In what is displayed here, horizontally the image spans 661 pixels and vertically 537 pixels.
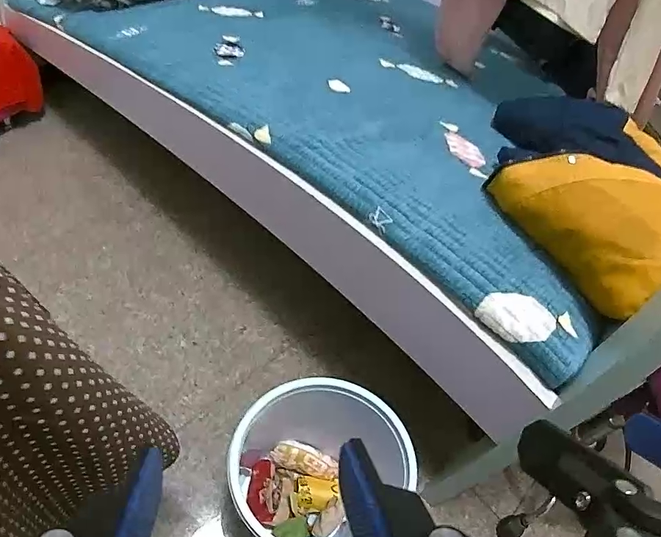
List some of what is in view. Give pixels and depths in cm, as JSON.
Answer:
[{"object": "teal cover", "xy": [355, 128], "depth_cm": 70.9}, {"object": "white trash bin", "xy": [380, 415], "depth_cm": 59.4}, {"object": "yellow jacket", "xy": [604, 224], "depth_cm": 49.1}]

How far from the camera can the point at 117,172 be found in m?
1.149

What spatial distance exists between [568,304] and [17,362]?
0.589 metres

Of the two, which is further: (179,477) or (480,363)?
(179,477)

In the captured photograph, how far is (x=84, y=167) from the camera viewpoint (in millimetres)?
1143

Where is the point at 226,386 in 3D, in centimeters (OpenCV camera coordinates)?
(-19.8, 22.7, 83.2)

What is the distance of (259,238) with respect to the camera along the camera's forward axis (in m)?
1.091

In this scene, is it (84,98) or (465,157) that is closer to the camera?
(465,157)

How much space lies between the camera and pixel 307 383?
59.1 cm

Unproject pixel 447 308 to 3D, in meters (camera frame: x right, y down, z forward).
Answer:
(0.147, 0.046, 0.551)

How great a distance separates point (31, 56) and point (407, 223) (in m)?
1.394

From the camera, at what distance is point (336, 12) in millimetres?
1156

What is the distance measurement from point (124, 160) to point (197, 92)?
59.0cm

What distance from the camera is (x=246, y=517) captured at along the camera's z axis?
1.507 ft

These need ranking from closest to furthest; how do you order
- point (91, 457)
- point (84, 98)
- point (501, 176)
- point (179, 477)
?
point (91, 457), point (501, 176), point (179, 477), point (84, 98)

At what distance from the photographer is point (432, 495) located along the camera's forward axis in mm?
749

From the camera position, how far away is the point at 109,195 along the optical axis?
1.087 m

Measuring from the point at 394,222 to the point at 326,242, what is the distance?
0.380 ft
